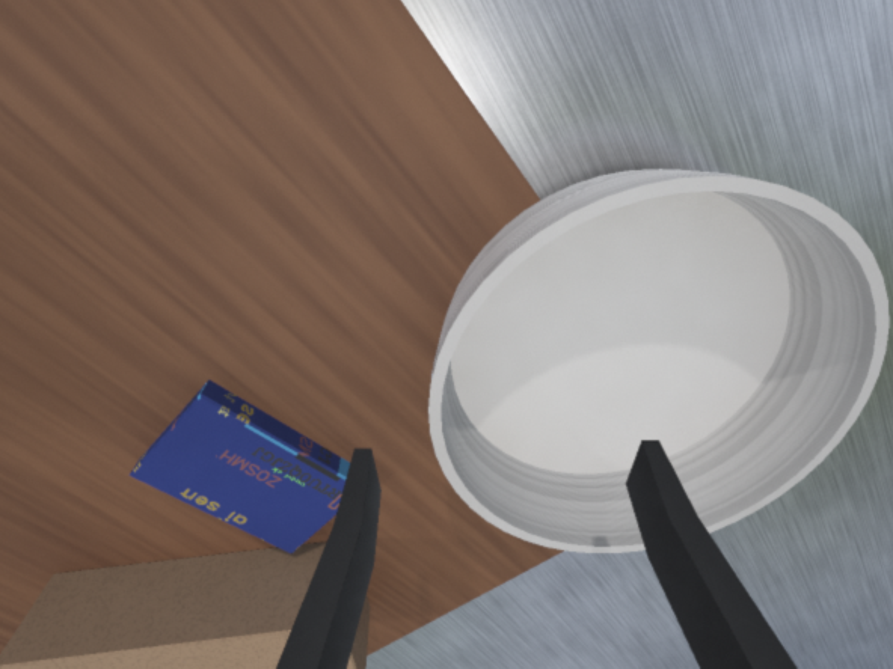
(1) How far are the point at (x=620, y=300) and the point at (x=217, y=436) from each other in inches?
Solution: roughly 5.7 inches
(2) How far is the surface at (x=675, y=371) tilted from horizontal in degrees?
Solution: roughly 0 degrees
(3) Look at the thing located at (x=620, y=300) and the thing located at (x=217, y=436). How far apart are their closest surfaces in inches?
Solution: roughly 1.7 inches
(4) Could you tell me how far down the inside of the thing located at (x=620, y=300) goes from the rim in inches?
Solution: roughly 1.2 inches
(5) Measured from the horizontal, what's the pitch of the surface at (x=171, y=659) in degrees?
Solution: roughly 0 degrees
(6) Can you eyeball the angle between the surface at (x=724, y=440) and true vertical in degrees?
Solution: roughly 12 degrees
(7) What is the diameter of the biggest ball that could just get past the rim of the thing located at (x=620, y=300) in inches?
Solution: roughly 5.1 inches
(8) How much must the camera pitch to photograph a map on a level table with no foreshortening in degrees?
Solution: roughly 31 degrees
